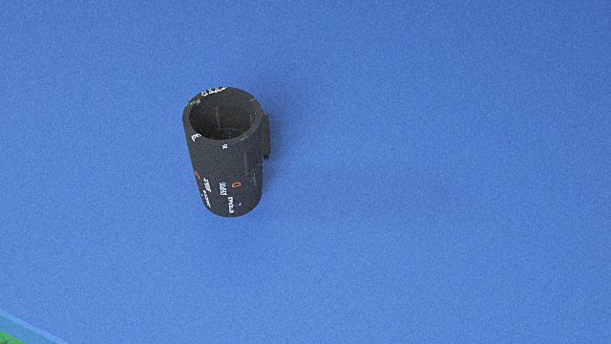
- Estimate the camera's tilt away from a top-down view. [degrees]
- 39 deg
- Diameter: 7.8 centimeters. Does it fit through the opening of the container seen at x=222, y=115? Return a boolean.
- False
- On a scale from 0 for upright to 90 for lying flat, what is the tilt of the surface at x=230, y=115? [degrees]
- 1 deg
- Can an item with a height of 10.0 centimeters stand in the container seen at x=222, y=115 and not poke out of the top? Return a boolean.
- False
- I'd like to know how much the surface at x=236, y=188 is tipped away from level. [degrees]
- 87 deg
